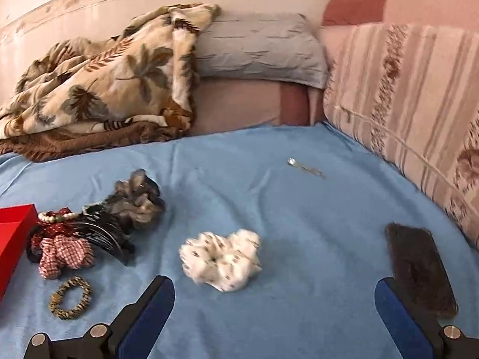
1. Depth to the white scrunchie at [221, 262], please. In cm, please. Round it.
24 cm
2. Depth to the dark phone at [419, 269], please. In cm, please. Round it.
26 cm
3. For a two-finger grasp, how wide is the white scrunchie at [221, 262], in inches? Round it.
3 in
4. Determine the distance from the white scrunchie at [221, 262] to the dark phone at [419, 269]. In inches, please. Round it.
9 in
